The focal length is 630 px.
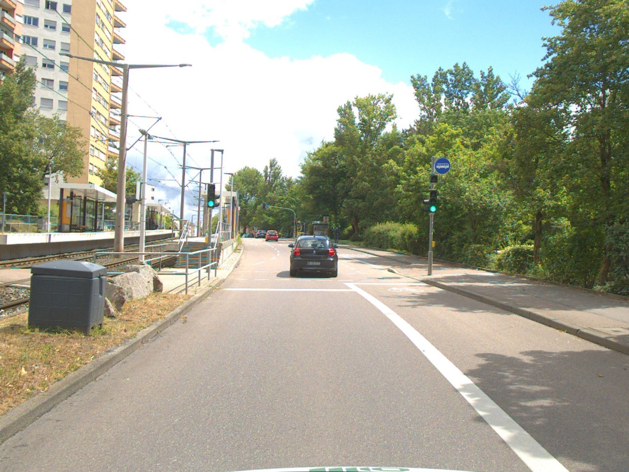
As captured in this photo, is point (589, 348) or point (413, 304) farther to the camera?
point (413, 304)

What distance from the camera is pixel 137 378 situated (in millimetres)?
6682

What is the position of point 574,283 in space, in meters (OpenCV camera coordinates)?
(7.59, 1.32, 18.42)

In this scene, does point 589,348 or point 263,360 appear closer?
point 263,360

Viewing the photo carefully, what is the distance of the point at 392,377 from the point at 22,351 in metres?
3.98

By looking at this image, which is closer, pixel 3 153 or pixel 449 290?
pixel 449 290

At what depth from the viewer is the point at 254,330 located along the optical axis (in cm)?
1020

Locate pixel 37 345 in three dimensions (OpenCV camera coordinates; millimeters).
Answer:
(-3145, 1179, 7268)

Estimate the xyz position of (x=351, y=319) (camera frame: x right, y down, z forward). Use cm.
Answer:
(66, 143, 1135)

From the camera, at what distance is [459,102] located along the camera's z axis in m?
73.9

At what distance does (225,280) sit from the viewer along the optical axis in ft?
64.7

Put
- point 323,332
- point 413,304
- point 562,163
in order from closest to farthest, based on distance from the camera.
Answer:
point 323,332, point 413,304, point 562,163

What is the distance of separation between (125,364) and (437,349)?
4012 mm

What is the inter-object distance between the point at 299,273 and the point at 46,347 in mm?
15324

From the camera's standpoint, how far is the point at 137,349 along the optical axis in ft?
27.1

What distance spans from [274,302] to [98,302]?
6298 millimetres

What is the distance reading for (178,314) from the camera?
36.7ft

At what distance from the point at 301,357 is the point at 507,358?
2.61 m

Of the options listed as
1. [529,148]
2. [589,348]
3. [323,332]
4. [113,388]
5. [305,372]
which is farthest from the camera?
[529,148]

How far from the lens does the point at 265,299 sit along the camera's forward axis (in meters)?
14.6

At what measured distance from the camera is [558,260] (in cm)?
1934

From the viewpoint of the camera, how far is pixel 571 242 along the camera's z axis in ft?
59.6

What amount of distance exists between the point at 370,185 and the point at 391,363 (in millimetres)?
59889
